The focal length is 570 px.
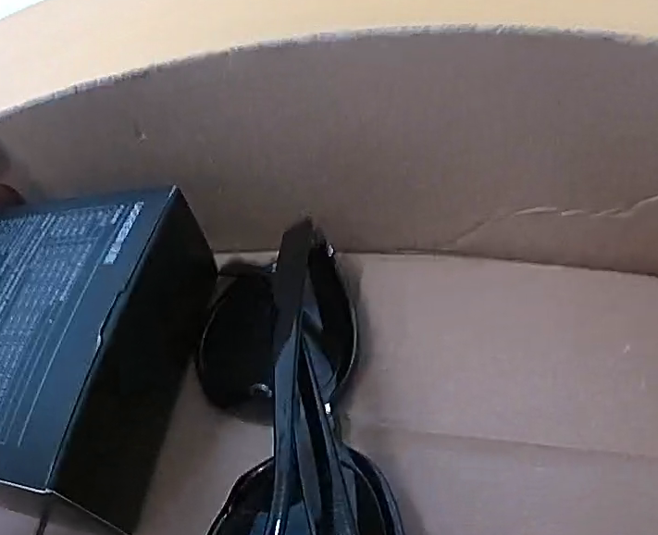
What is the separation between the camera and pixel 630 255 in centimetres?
17.9

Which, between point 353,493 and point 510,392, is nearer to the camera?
point 353,493

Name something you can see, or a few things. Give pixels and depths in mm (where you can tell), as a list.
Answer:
- black product box (48, 350)
- cardboard box (492, 146): 173 mm

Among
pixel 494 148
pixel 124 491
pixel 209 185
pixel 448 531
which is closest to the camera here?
pixel 448 531

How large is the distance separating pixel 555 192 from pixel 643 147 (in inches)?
1.34

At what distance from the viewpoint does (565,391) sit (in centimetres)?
14.8

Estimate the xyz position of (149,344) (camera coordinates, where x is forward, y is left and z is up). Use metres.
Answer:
(0.170, 0.056, -0.023)

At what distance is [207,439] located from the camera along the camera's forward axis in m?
0.166

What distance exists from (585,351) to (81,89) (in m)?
0.186

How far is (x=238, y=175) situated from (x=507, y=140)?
0.092 meters

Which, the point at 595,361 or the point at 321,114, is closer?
the point at 595,361

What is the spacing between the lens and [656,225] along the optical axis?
0.560 ft

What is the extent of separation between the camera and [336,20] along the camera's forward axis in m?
0.357

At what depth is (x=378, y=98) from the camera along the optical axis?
0.171m

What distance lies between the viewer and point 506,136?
0.170 m

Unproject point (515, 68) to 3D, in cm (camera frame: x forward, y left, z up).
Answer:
(15.4, -5.3, 6.1)

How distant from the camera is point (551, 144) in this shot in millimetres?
167

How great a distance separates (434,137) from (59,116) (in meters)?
0.133
